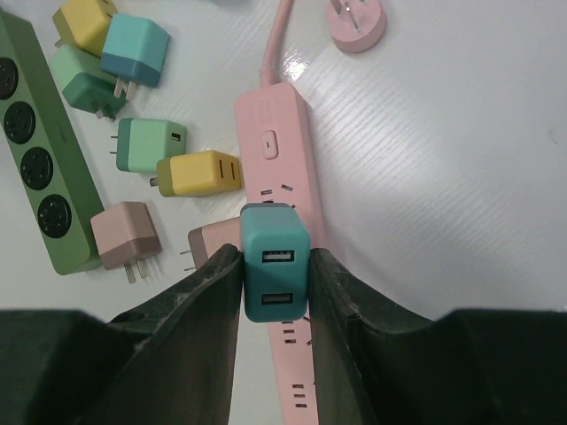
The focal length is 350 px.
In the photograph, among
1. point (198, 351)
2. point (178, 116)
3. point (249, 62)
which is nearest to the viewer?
point (198, 351)

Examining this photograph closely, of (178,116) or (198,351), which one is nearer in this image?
(198,351)

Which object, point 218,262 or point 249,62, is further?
point 249,62

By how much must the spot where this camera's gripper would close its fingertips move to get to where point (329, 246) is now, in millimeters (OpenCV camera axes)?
(35, 7, 90)

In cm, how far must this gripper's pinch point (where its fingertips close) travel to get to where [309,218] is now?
7.0

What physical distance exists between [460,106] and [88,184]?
295 millimetres

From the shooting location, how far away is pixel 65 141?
301mm

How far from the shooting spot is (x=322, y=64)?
0.780ft

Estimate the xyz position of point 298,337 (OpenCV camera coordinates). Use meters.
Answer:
(0.011, 0.081, 0.221)

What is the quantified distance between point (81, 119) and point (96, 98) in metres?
0.056

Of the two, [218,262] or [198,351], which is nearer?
[198,351]

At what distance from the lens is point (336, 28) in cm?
21.8

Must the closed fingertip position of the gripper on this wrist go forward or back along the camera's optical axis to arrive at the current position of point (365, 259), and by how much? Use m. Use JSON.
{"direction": "forward", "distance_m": 0.083}

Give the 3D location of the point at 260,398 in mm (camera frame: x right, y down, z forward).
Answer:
(-15, 143, 260)

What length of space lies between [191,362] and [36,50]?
1.225 feet

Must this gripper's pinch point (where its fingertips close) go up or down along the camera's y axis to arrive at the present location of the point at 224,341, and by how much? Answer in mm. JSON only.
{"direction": "down", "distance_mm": 21}

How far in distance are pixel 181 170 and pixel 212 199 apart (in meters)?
0.045

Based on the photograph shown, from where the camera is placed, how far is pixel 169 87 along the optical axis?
0.279 meters

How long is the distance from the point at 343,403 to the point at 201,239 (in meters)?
0.182

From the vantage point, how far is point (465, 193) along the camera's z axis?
0.211 metres

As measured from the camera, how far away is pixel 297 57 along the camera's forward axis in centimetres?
24.3

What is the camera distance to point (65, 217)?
0.280m

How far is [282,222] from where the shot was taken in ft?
0.456

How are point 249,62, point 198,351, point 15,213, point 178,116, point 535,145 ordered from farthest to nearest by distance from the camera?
point 15,213
point 178,116
point 249,62
point 535,145
point 198,351

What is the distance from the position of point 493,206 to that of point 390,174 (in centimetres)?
6.3

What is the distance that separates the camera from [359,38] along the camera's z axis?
0.697ft

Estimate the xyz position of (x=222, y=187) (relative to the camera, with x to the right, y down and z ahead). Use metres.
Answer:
(-0.039, -0.015, 0.234)
